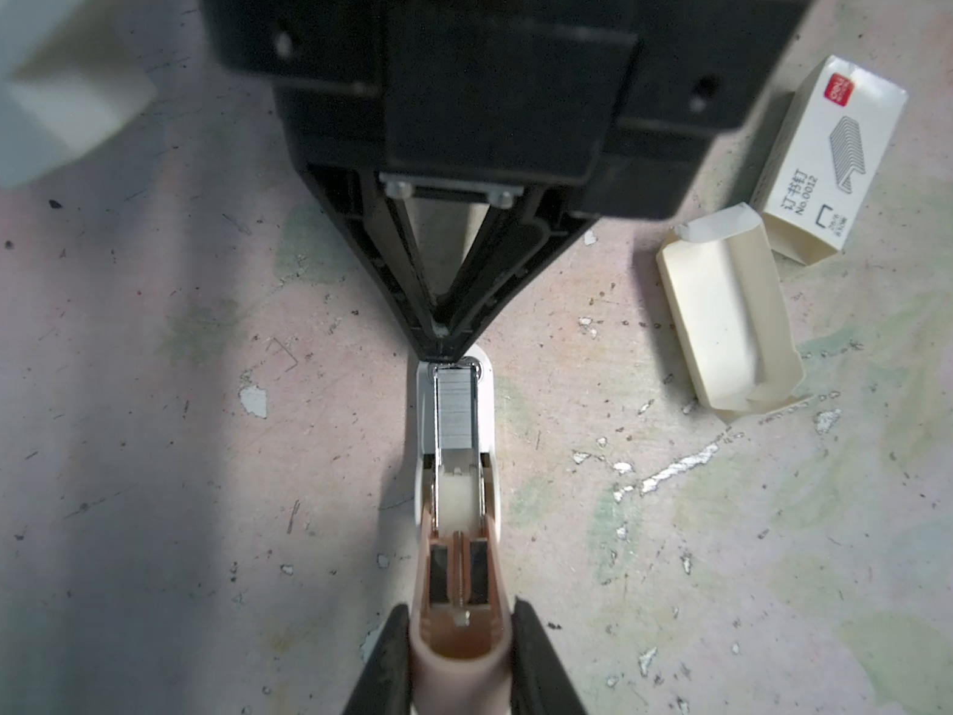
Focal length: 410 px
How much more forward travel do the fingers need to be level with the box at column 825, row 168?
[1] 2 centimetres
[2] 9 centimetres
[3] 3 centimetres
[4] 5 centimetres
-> 2
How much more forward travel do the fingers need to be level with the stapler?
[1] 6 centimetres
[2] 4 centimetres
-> 1
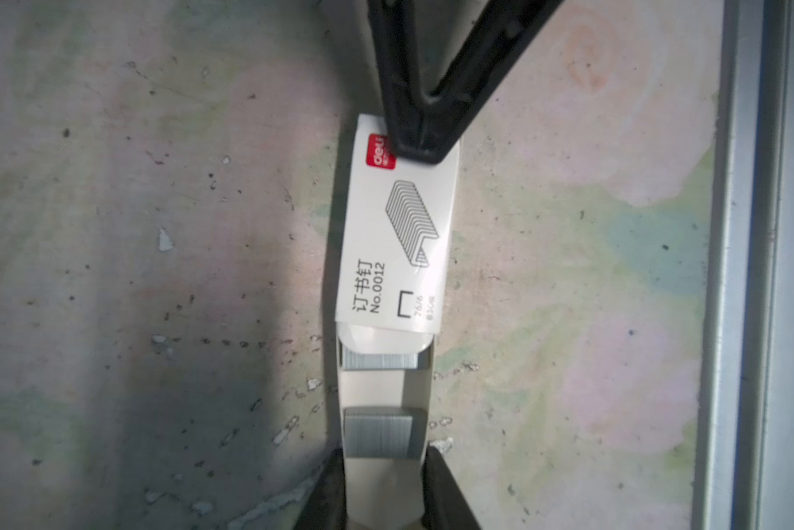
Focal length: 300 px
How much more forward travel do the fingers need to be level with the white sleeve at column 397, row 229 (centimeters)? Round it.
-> 2 centimetres
